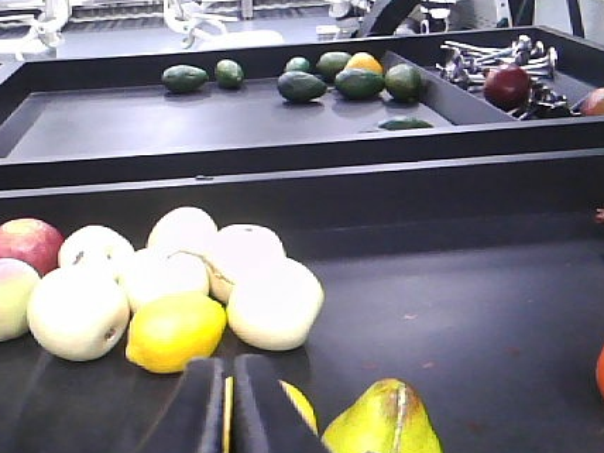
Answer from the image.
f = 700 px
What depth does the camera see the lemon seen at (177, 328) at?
57.8 centimeters
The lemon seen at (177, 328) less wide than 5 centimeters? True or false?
false
